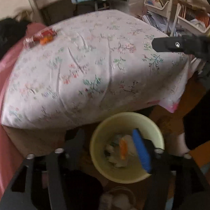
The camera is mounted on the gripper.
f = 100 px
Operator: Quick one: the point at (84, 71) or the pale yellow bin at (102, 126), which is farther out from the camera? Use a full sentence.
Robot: Seen from the camera, of the pale yellow bin at (102, 126) and the point at (84, 71) the further one is the pale yellow bin at (102, 126).
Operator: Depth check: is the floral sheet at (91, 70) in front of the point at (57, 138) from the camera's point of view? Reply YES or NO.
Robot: YES
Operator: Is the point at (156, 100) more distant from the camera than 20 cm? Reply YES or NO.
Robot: YES
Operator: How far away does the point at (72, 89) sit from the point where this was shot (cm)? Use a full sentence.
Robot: Looking through the camera, the point at (72, 89) is about 16.7 cm away.
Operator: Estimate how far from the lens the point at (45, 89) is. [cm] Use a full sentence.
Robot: The camera is separated from the point at (45, 89) by 17.2 cm.
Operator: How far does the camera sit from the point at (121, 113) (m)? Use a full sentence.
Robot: The distance between the lens and the point at (121, 113) is 0.329 m.
